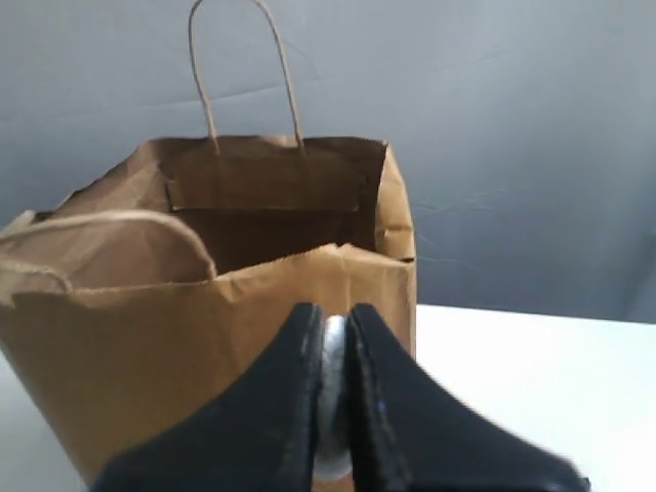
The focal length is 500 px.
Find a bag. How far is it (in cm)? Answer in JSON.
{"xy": [147, 289], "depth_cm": 23.3}
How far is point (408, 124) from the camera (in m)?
0.691
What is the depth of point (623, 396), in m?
0.452
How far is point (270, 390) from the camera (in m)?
0.077
